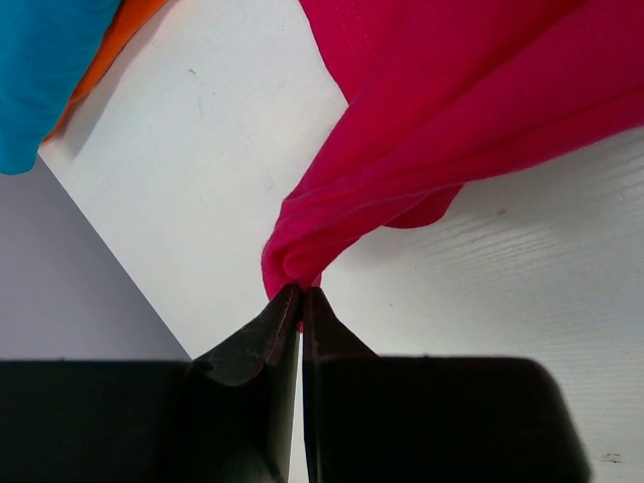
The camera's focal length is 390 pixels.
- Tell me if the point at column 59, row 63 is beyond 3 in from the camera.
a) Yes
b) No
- a)
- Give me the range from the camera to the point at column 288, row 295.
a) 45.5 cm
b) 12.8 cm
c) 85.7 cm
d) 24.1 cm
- b)
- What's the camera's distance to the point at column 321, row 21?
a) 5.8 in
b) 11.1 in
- a)
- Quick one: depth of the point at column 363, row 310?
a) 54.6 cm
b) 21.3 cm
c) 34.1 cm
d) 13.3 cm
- b)
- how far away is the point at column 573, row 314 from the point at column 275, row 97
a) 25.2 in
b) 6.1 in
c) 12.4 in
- b)
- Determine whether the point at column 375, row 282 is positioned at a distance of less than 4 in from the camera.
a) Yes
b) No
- b)
